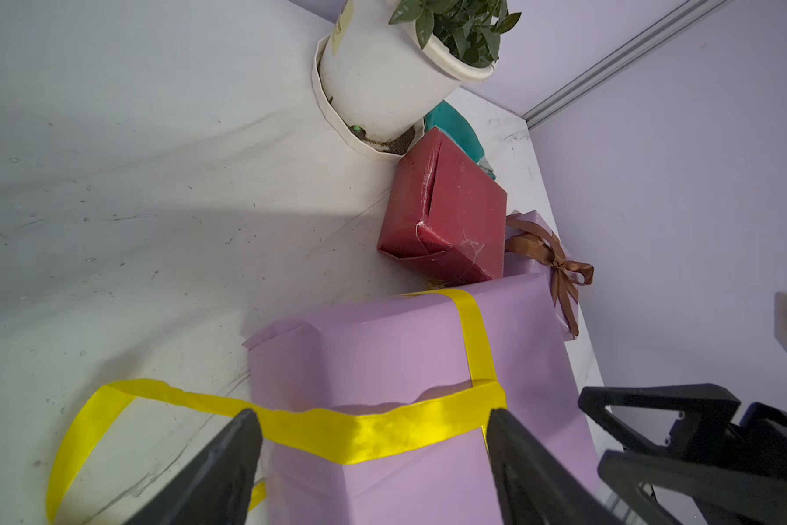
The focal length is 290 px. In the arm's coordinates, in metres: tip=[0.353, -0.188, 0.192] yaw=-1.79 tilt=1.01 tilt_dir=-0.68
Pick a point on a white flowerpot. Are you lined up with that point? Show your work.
White flowerpot: pixel (374, 91)
Where the gripper would land if it went straight down: (315, 414)
Error right in the image ~ 0.062 m
Error up in the image ~ 0.278 m
Image right, in the arm's axes = (cos(yaw), sin(yaw)) = (cos(-1.79), sin(-1.79)) = (-0.217, -0.976)
Image up, in the arm's axes = (-sin(yaw), cos(yaw)) = (0.976, -0.217)
Move = error right * image right + error up * image up = 0.062 * (-0.217, -0.976) + 0.278 * (0.976, -0.217) = (0.258, -0.121) m
Goal = tip + move = (0.353, -0.188) + (0.258, -0.121) = (0.611, -0.309) m
Length of the move = sqrt(0.258**2 + (-0.121)**2) = 0.285 m
Lined up (within 0.02 m)? 0.285 >= 0.02, so no
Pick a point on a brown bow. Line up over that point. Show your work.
Brown bow: pixel (552, 258)
Where the gripper would land if it went straight down: (315, 414)
Error right in the image ~ 0.348 m
Error up in the image ~ 0.164 m
Image right, in the arm's axes = (cos(yaw), sin(yaw)) = (cos(-1.79), sin(-1.79)) = (-0.217, -0.976)
Image up, in the arm's axes = (-sin(yaw), cos(yaw)) = (0.976, -0.217)
Move = error right * image right + error up * image up = 0.348 * (-0.217, -0.976) + 0.164 * (0.976, -0.217) = (0.085, -0.375) m
Goal = tip + move = (0.353, -0.188) + (0.085, -0.375) = (0.438, -0.563) m
Length of the move = sqrt(0.085**2 + (-0.375)**2) = 0.385 m
Lined up before moving (within 0.02 m)? 0.385 >= 0.02, so no
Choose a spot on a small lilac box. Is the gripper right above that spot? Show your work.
Small lilac box: pixel (527, 218)
Where the gripper would land if it went straight down: (315, 414)
Error right in the image ~ 0.327 m
Error up in the image ~ 0.223 m
Image right, in the arm's axes = (cos(yaw), sin(yaw)) = (cos(-1.79), sin(-1.79)) = (-0.217, -0.976)
Image up, in the arm's axes = (-sin(yaw), cos(yaw)) = (0.976, -0.217)
Move = error right * image right + error up * image up = 0.327 * (-0.217, -0.976) + 0.223 * (0.976, -0.217) = (0.147, -0.368) m
Goal = tip + move = (0.353, -0.188) + (0.147, -0.368) = (0.500, -0.556) m
Length of the move = sqrt(0.147**2 + (-0.368)**2) = 0.396 m
Lined up (within 0.02 m)? 0.396 >= 0.02, so no
